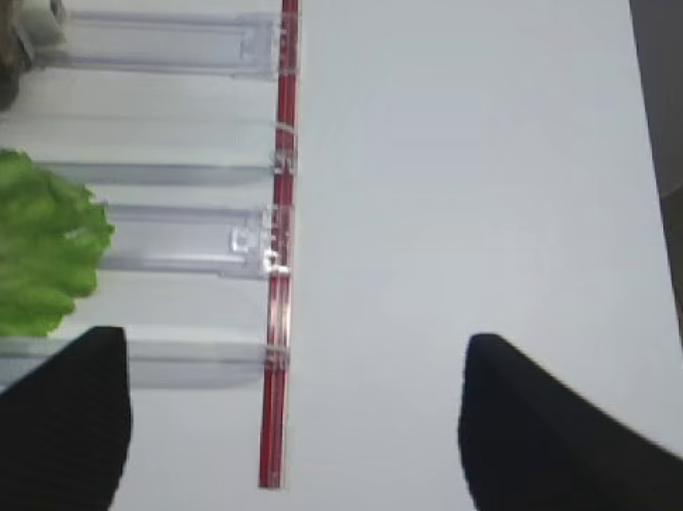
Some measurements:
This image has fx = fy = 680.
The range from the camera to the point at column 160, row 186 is 357 mm.
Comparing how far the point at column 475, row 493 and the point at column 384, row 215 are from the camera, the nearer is the point at column 475, row 493.
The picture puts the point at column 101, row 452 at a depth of 106 mm.
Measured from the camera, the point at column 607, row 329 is 359 mm away.
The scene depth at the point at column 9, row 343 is 323 mm.
